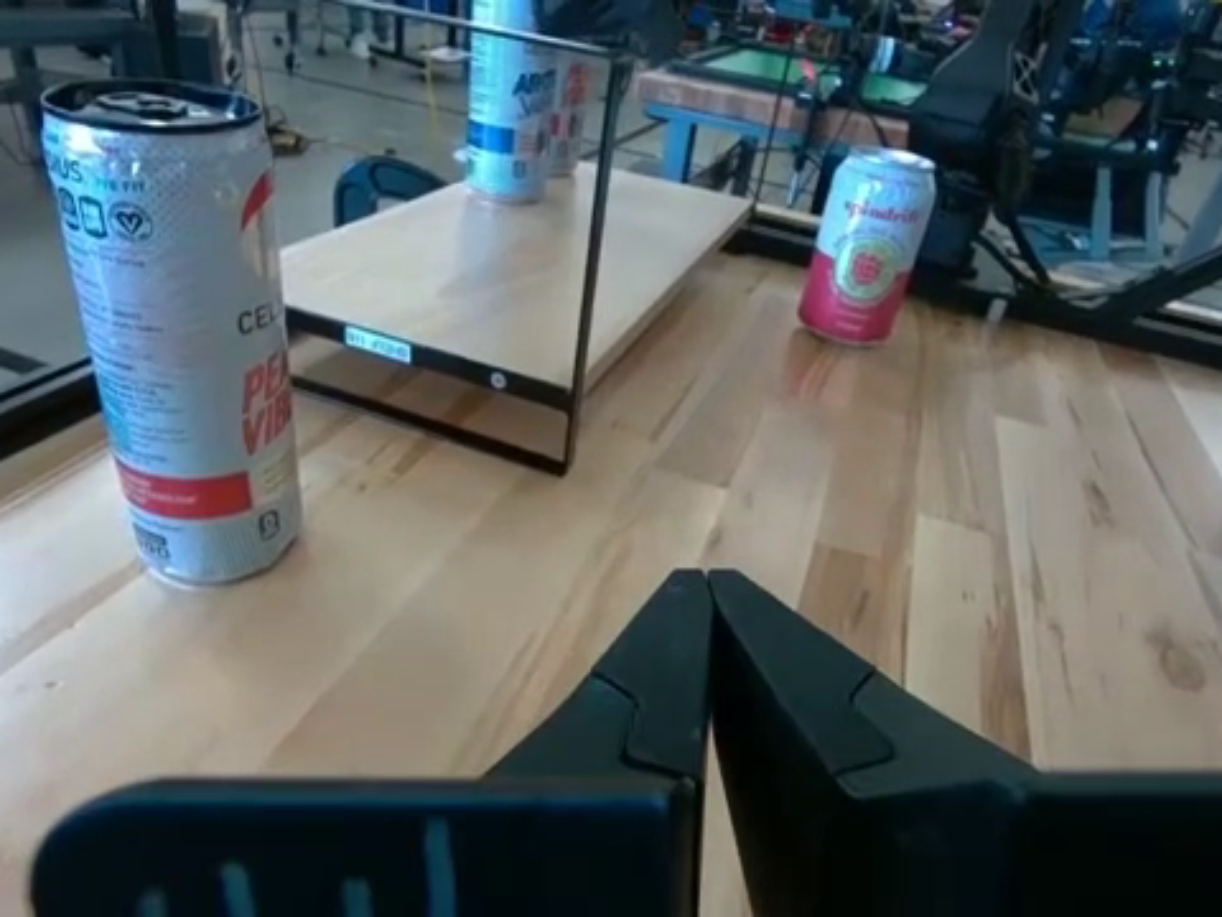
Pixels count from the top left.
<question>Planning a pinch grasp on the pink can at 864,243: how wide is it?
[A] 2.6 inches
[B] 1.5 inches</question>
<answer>[A] 2.6 inches</answer>
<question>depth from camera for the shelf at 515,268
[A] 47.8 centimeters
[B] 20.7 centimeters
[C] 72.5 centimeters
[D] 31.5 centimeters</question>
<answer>[A] 47.8 centimeters</answer>
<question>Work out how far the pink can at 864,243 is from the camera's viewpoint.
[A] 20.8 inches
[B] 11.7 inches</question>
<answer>[A] 20.8 inches</answer>
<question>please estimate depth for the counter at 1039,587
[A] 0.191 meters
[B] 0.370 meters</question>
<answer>[B] 0.370 meters</answer>
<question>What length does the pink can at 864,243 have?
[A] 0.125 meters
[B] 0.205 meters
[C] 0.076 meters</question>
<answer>[A] 0.125 meters</answer>
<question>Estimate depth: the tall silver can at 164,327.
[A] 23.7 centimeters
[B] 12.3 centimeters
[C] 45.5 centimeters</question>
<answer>[A] 23.7 centimeters</answer>
